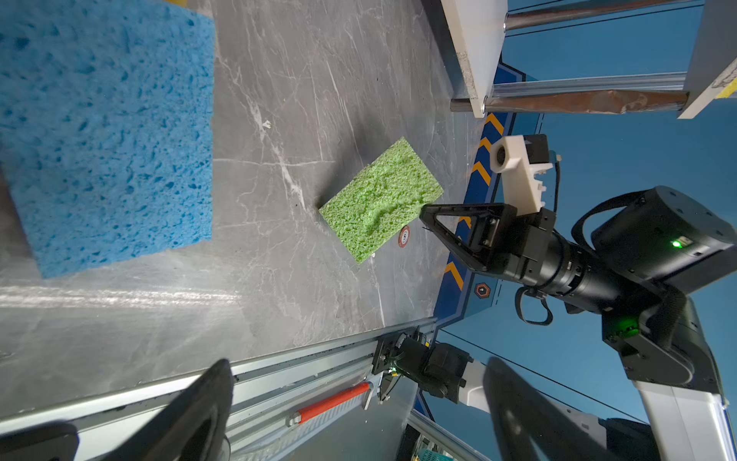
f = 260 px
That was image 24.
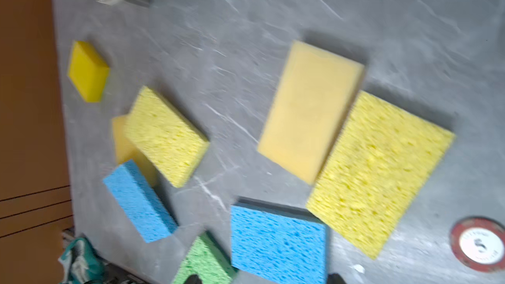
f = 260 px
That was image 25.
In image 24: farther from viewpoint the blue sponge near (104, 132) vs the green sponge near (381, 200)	the green sponge
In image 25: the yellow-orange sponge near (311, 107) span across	7 cm
